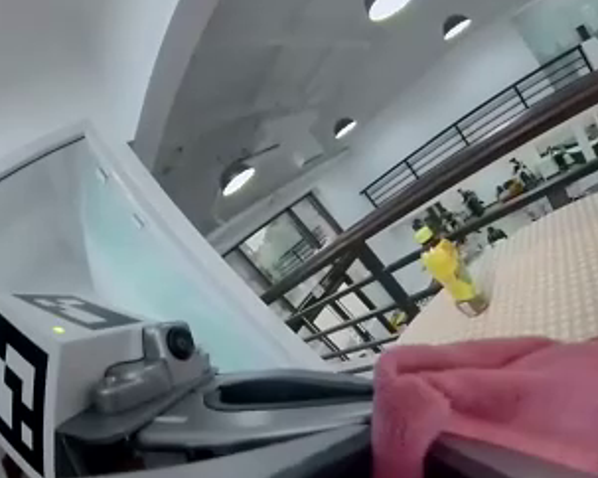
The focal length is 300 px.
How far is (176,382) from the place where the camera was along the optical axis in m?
0.147

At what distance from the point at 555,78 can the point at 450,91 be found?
239.4 cm

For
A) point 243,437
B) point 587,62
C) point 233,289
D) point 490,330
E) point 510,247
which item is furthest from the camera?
point 587,62

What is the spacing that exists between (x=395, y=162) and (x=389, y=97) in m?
1.652

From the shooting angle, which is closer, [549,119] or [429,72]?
[549,119]

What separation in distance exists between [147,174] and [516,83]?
687.4 centimetres

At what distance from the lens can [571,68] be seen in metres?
4.280

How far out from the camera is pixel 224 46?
407.2 cm

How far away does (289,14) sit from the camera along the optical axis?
4150 millimetres

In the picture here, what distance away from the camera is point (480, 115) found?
580.2 centimetres

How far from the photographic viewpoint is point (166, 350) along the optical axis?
6.08 inches

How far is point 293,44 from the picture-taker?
485.0 centimetres

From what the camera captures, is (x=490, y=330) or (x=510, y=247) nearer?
(x=490, y=330)

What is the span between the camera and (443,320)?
0.634 meters

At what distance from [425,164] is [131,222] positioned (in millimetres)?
6858

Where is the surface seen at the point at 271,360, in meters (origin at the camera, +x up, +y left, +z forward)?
(-0.766, 0.204, 1.866)

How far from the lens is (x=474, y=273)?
0.676 m

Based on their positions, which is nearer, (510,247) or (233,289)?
(510,247)

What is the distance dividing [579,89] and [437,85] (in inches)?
263.26

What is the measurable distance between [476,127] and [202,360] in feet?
24.995

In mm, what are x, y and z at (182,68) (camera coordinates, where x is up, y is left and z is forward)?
(962, 700, 1672)

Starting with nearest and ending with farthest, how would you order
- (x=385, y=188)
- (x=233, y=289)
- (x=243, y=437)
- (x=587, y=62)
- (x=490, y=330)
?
1. (x=243, y=437)
2. (x=490, y=330)
3. (x=233, y=289)
4. (x=587, y=62)
5. (x=385, y=188)

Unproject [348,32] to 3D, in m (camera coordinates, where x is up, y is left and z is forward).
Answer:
(3.998, -0.703, 5.289)
